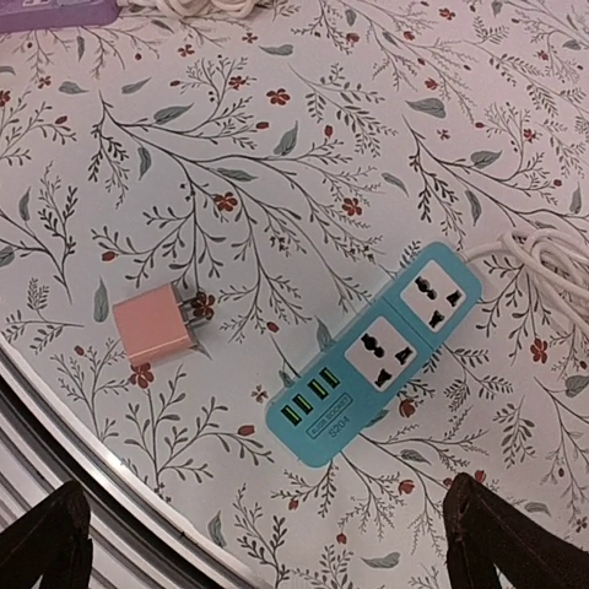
Q: Would a 0.07 m advance of the gripper leave its fingertips short of the spot where they're even with the pink plug? Reply YES or NO.
A: YES.
Q: To open up space between the gripper and the pink plug, which way should the gripper move sideways?
A: Right.
Q: what's the camera-frame offset from the pink plug seen at (156,330) to the teal power strip seen at (377,355) (left/right, up/down, forward/back)? Give it in meters.
A: Right 0.132 m, down 0.014 m, back 0.009 m.
